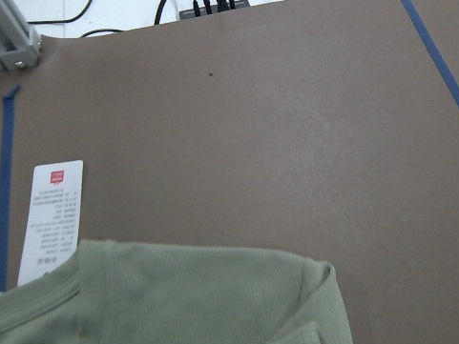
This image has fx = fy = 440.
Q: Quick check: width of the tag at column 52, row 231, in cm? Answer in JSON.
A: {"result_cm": 4.2}
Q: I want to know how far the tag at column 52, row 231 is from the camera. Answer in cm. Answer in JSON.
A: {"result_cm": 34.3}
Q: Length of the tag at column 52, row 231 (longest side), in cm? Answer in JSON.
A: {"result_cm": 9.1}
